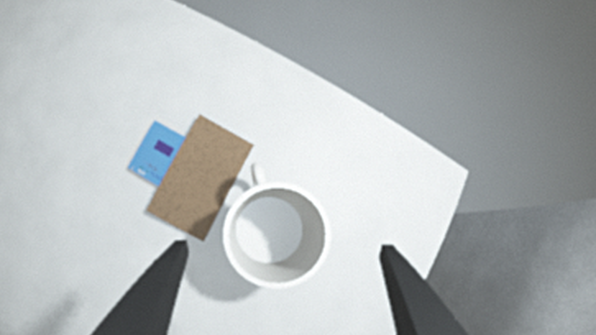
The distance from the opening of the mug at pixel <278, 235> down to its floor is 0.110 m.
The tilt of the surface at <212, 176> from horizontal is 9 deg.
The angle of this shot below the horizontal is 77 deg.
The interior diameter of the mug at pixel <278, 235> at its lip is 0.086 m.
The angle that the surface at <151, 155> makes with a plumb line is 90 deg.
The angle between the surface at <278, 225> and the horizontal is 0 deg.
